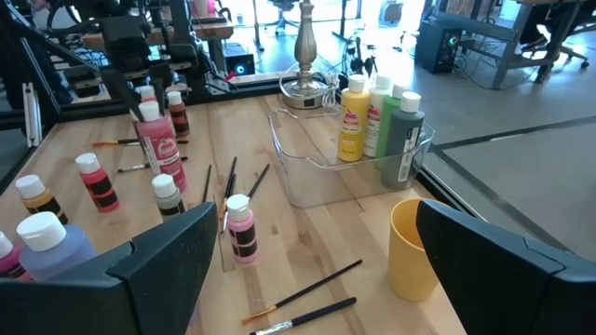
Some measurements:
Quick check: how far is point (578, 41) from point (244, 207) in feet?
16.8 ft
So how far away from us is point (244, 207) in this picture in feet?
1.2 ft
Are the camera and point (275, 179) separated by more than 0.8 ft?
yes
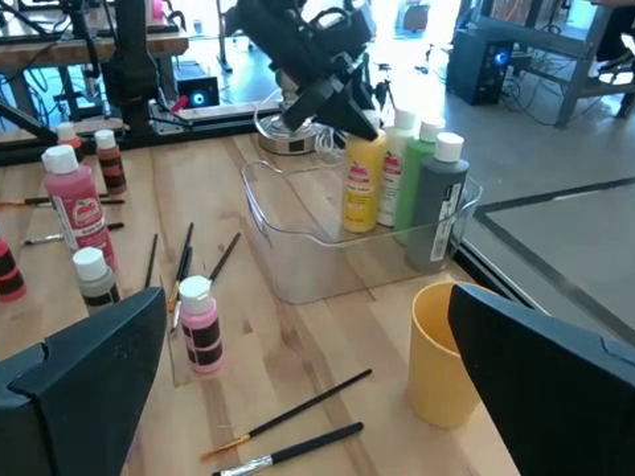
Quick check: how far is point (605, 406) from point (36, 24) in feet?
6.5 ft
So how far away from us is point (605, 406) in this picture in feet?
0.2 ft
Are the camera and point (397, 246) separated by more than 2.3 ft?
no
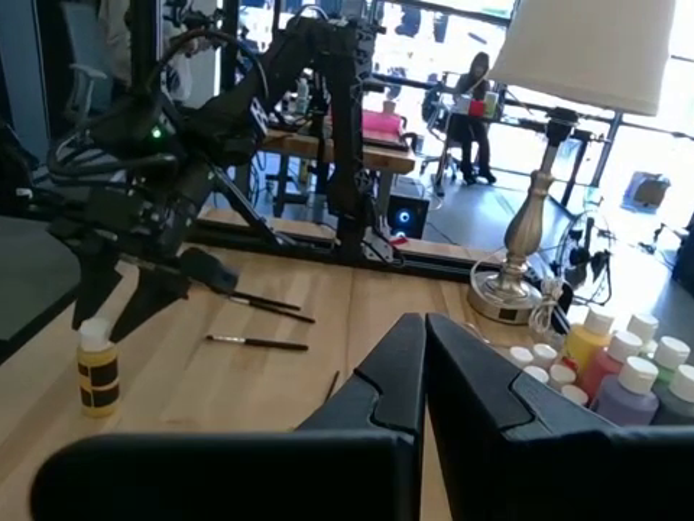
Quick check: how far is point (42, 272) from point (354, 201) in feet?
6.5 ft
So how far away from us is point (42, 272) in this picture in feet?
7.3 ft
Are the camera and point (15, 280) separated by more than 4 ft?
yes
